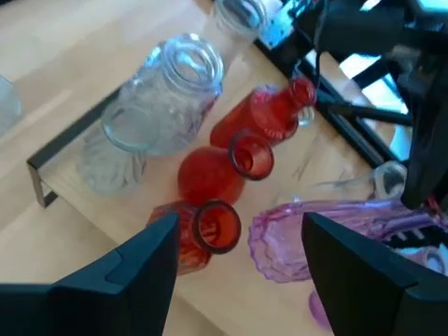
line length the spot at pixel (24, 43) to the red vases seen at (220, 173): 14.8 inches.
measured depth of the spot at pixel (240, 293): 12.3 inches.
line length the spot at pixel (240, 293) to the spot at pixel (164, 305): 9.9 inches.
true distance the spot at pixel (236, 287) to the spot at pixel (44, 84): 14.9 inches.
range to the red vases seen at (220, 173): 10.4 inches.
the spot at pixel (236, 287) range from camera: 12.3 inches.
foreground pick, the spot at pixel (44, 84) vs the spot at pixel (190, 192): The spot at pixel (190, 192).
